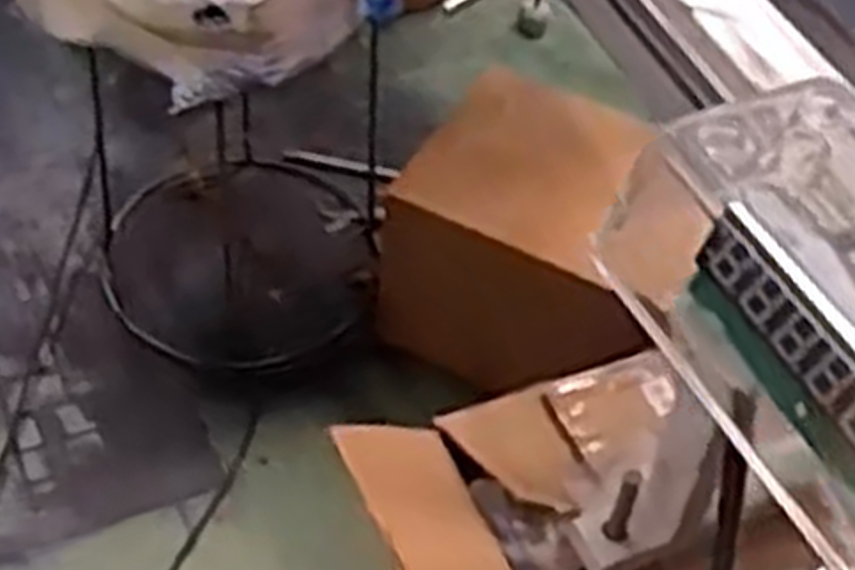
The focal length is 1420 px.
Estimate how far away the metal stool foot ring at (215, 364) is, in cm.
181.5
